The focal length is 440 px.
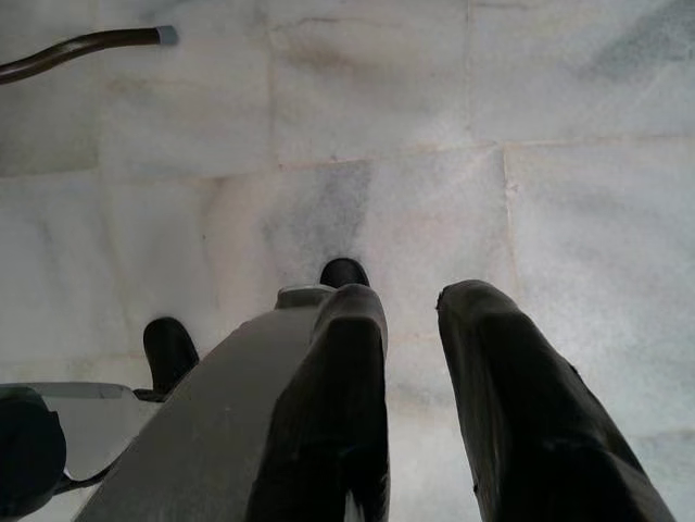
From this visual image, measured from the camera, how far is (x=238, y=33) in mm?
639

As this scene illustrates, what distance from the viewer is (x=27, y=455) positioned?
12.25 inches

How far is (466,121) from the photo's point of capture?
614 mm

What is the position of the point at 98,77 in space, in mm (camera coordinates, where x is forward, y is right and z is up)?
(660, -379, 270)

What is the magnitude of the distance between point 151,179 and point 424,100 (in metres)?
0.417

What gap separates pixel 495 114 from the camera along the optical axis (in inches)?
24.06

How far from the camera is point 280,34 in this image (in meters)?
0.633

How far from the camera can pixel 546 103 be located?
1.988 feet

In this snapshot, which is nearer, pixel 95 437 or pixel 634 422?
pixel 95 437

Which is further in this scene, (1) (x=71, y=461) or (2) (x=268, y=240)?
(2) (x=268, y=240)

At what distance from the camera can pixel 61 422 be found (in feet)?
1.120

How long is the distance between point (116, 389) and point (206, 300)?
27.0cm

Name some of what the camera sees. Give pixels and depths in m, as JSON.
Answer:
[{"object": "floor tiles", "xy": [433, 109], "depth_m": 0.617}]

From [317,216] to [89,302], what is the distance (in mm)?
380

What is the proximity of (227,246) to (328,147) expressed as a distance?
8.16 inches

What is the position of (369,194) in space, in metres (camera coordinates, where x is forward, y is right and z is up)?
(0.630, 0.029, 0.090)

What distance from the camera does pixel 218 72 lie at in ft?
2.108

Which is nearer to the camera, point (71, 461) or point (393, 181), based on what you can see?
point (71, 461)
